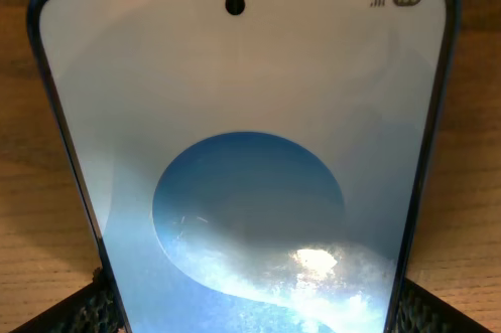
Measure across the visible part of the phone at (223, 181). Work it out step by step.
Physical size ≈ 7.6 cm
Edges: (77, 181), (422, 181)
Apparent size = 422 - 77 = 345 px
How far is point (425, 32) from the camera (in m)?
0.057
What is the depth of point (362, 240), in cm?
7.7
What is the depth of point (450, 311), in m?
0.072
